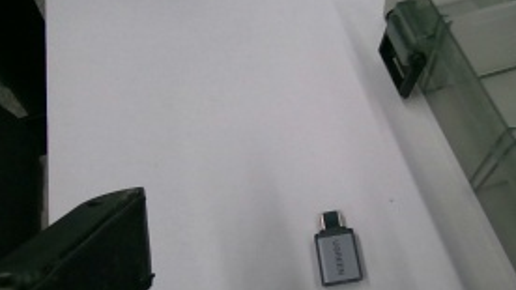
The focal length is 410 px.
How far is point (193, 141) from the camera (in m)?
0.175
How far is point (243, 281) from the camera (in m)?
0.148
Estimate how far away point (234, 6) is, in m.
0.209
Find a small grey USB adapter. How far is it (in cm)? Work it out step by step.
Position in the image: (335, 240)
Edges: (330, 211), (342, 283)
Apparent span = √((342 - 330)² + (283 - 211)²) = 73 px
Actual span ≈ 2.6 cm
Distance from the camera = focal length · actual span / apparent span = 410 · 2.6 / 73 = 14.6 cm
